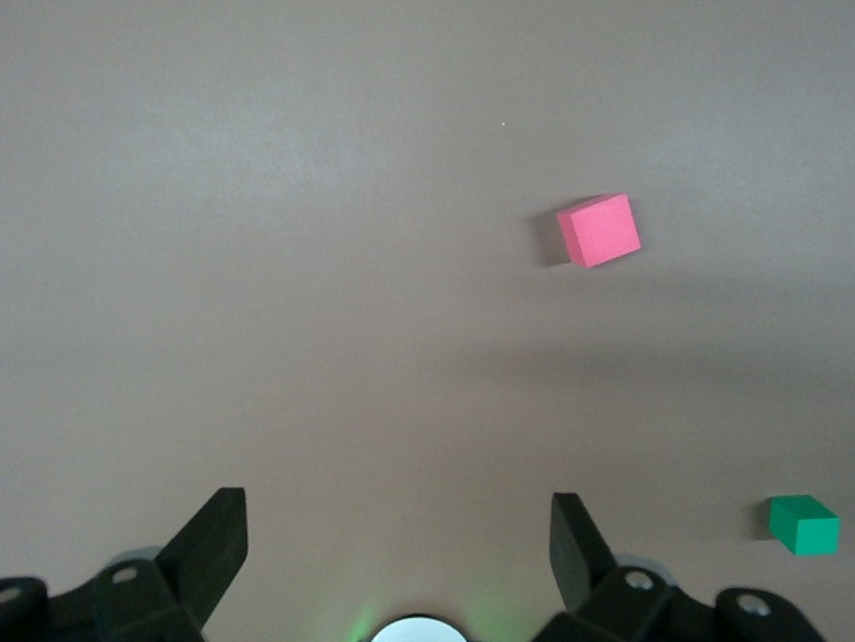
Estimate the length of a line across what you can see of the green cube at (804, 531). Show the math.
Physical span: about 7.2 cm
Endpoints: (804, 495), (804, 555)
Apparent span = 555 - 495 = 60 px
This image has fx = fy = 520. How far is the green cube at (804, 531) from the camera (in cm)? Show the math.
Depth = focal length * physical span / apparent span = 520 * 7.2 / 60 = 62.4 cm
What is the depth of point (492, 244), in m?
0.587
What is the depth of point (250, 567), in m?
0.686
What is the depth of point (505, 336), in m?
0.611
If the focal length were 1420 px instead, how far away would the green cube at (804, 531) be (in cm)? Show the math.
Depth = focal length * physical span / apparent span = 1420 * 7.2 / 60 = 170.4 cm
